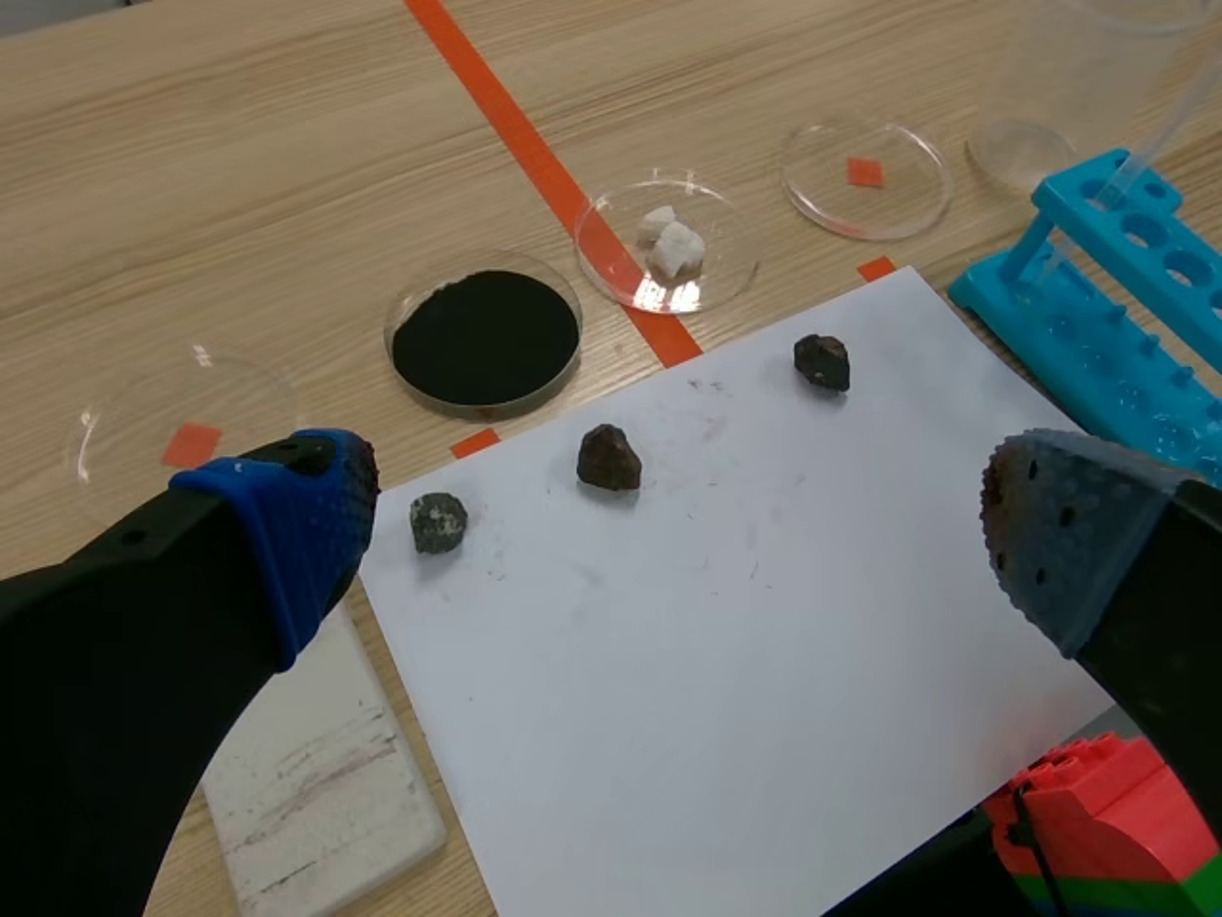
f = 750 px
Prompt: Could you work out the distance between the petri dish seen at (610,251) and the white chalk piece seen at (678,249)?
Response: 3.6cm

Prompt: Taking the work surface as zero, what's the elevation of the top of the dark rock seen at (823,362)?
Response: 2.1cm

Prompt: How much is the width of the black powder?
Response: 8.4cm

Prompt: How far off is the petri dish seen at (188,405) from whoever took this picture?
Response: 32.4cm

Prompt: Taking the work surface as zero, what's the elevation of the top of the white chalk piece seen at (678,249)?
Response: 1.5cm

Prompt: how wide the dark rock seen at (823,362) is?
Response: 2.3cm

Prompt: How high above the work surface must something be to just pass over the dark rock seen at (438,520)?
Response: 2.5cm

